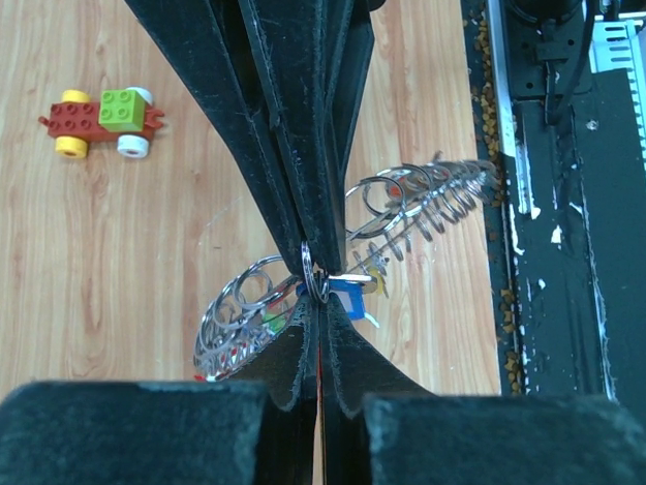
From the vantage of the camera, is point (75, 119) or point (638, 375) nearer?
point (638, 375)

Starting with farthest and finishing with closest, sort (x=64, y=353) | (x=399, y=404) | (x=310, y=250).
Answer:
(x=64, y=353), (x=310, y=250), (x=399, y=404)

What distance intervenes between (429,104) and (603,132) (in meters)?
0.155

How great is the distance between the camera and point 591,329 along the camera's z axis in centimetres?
36.7

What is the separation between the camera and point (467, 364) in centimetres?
37.3

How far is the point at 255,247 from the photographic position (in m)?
0.410

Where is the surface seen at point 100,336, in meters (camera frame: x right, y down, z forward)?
(-0.205, 0.087, 0.409)

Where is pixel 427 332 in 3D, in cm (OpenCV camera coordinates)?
(8.9, 7.7, 38.1)

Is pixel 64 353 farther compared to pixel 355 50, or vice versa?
pixel 64 353

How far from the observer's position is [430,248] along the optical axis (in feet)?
1.294

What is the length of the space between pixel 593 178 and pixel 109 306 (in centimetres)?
45.2

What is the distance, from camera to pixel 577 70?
14.77 inches

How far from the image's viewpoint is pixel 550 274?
38.0 cm

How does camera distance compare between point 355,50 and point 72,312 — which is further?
point 72,312

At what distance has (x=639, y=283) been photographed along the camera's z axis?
368mm

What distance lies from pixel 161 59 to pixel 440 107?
284mm

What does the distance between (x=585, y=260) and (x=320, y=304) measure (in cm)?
33.5

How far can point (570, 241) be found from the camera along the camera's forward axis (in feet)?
1.254

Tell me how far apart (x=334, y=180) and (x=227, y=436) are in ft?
0.296

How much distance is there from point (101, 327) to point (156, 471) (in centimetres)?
43.1

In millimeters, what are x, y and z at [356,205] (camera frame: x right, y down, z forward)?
(30, -34, 409)

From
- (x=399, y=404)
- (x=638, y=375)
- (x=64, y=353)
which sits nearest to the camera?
(x=399, y=404)

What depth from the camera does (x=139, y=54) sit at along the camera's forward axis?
1.512 feet
